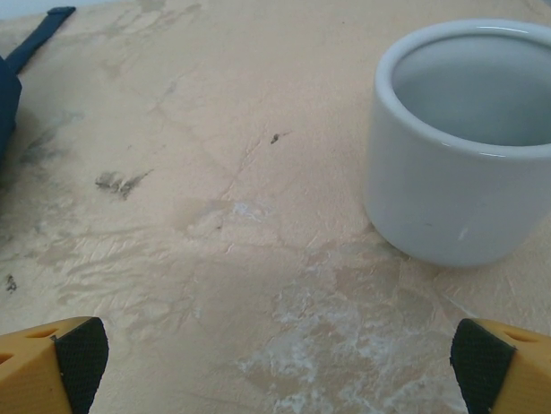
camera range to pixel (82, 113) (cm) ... 25.9
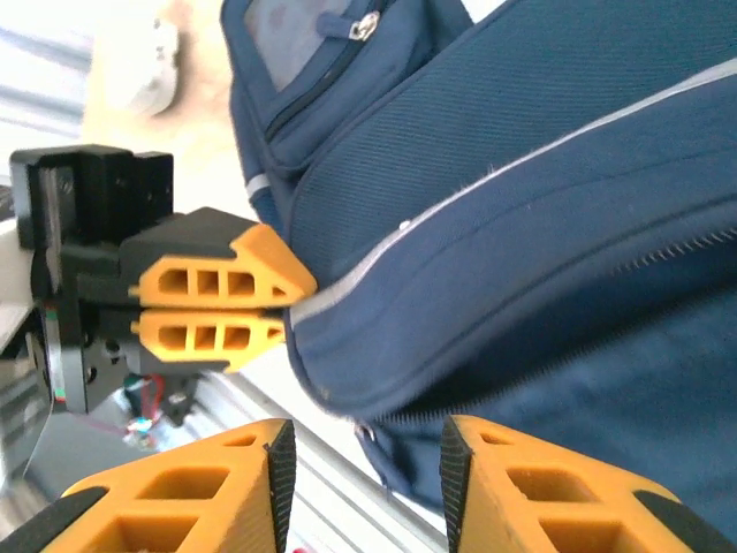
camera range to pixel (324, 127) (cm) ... 24.8
